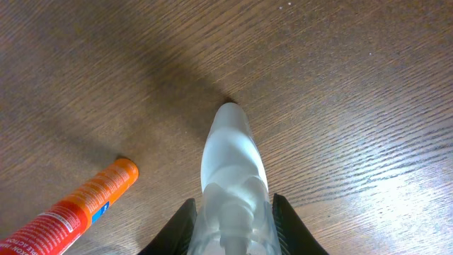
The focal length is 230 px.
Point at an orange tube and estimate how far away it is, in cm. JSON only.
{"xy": [46, 236], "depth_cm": 13.1}
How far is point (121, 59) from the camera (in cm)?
19.7
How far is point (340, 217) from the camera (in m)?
0.213
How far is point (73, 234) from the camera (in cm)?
14.5
